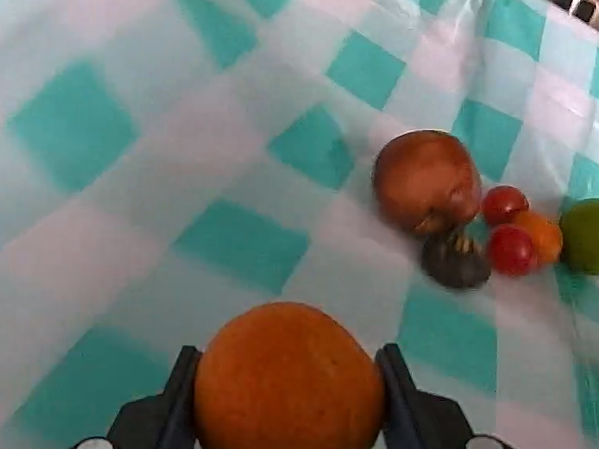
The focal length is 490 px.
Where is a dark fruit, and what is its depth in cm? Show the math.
Pixel: (427, 185)
Edge pixels: (412, 132), (440, 231)
Apparent size = sqrt((440 - 412)^2 + (231 - 132)^2) = 103 px
Physical size: about 6.0 cm
Depth = focal length * physical size / apparent size = 490 * 6.0 / 103 = 28.5 cm
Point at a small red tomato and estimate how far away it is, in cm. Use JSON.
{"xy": [511, 249], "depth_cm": 28.8}
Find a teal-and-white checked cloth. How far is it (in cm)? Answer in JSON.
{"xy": [42, 107], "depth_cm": 21.8}
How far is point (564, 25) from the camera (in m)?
0.363
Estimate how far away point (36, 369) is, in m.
0.152
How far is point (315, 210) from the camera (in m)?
0.287
